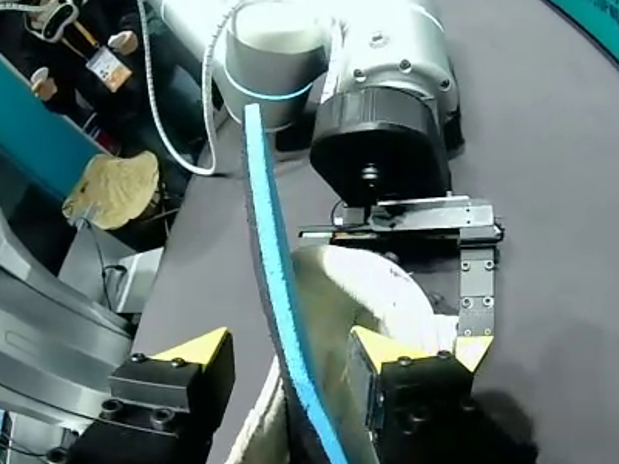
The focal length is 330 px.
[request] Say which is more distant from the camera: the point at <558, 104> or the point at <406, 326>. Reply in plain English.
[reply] The point at <558, 104> lies farther out.
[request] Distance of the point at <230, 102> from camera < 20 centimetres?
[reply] No
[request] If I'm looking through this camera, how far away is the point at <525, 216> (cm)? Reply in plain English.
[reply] Close to 20.0 centimetres.
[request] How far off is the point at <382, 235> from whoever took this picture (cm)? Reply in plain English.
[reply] Maybe 19.9 centimetres.
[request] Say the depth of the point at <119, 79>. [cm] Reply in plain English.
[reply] That's 86.7 centimetres.
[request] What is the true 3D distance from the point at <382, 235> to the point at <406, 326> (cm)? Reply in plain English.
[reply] Looks like 7.1 centimetres.
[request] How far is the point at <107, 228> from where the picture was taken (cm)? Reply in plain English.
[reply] Somewhere near 157.4 centimetres.
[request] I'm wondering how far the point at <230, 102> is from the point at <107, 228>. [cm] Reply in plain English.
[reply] I get 161.7 centimetres.
